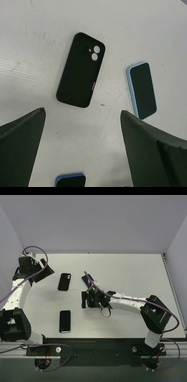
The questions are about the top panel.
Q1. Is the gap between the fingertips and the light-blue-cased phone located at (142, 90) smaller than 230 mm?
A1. No.

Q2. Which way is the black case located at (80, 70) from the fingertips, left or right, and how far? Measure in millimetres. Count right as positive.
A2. -11

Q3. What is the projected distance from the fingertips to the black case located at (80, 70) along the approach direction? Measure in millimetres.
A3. 168

